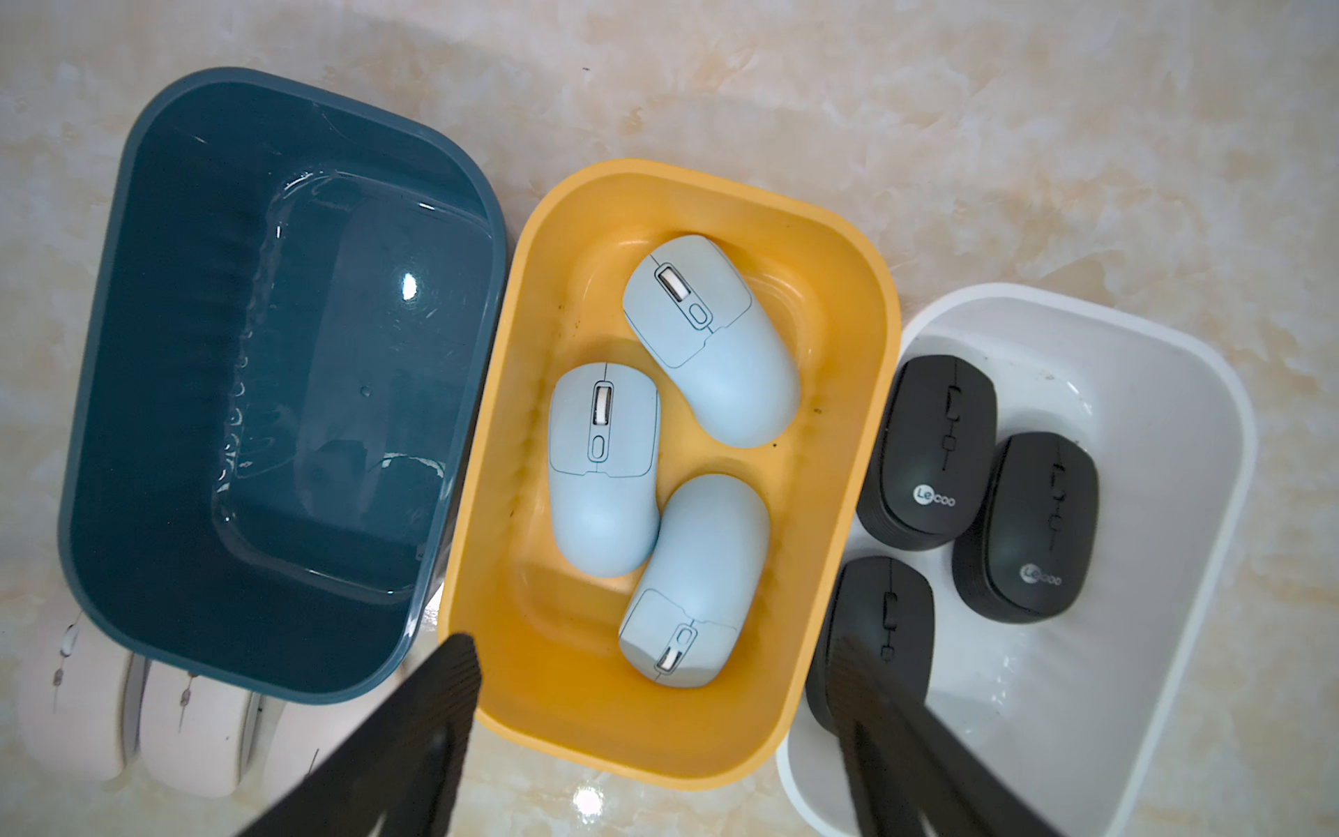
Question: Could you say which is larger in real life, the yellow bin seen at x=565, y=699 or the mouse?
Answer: the yellow bin

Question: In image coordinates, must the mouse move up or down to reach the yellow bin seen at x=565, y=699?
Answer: down

